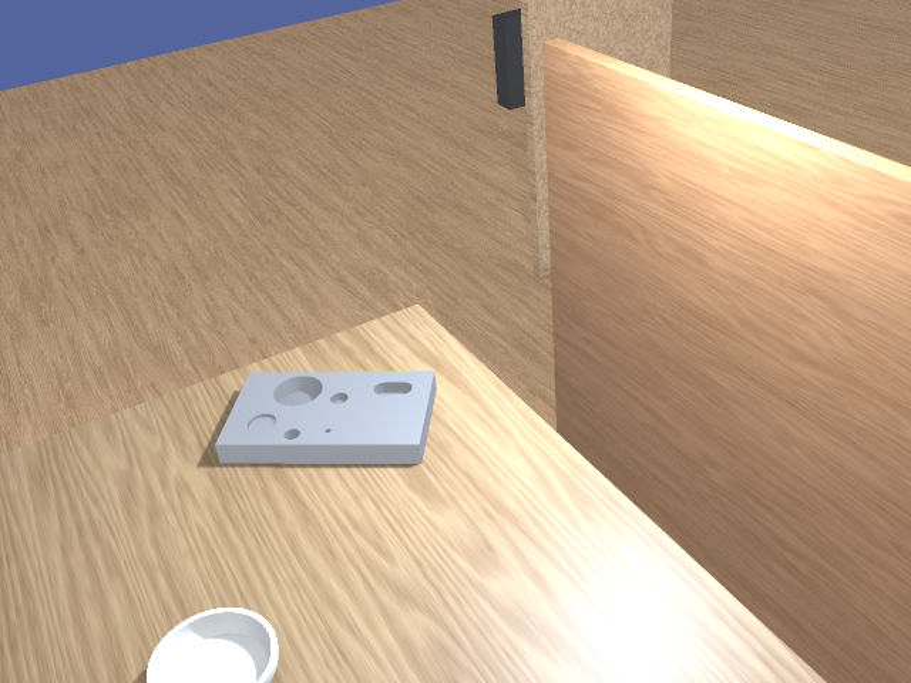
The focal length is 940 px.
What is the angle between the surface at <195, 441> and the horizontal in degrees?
0
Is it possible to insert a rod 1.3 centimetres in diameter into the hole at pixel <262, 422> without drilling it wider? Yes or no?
Yes
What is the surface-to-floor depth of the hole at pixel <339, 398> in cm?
0.7
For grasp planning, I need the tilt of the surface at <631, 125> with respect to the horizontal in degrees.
90
